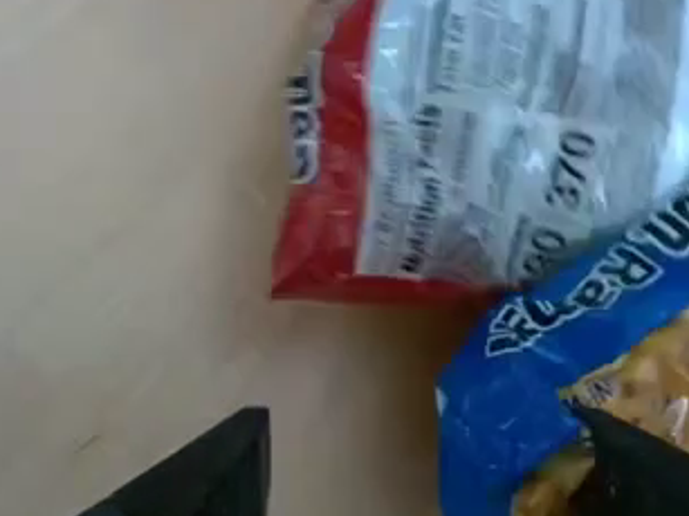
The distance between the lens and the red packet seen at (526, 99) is 0.12 meters.
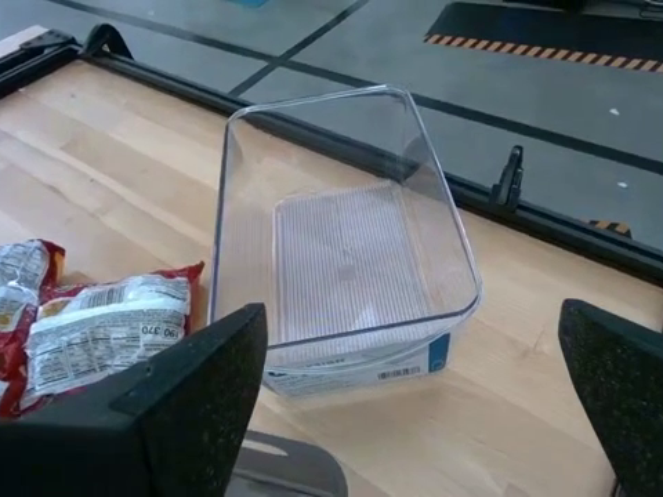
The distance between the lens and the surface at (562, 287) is 0.34 meters.
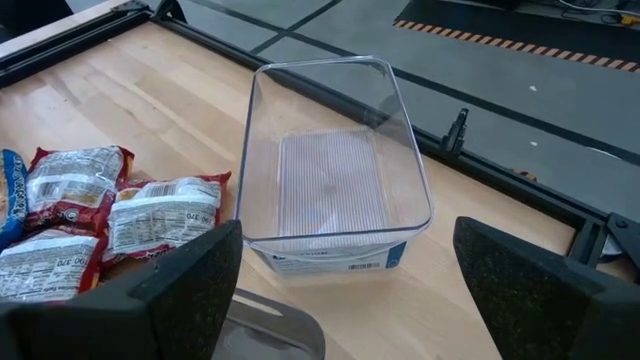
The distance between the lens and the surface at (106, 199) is 0.37 meters.
